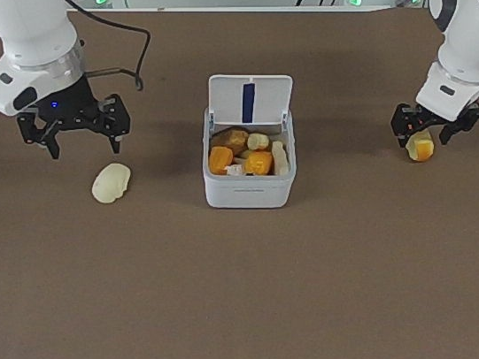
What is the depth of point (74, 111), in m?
0.75
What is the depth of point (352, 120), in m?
1.07
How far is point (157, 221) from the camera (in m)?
0.94
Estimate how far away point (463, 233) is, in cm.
92.9
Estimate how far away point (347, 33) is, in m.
1.21
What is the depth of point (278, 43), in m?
1.19
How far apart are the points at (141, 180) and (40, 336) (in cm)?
29.6
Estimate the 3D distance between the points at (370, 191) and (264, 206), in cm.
19.6
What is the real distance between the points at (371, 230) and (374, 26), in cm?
49.5
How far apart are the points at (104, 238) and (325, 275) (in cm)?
37.2
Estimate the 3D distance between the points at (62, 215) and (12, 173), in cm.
13.0
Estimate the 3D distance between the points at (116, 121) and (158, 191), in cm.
21.4
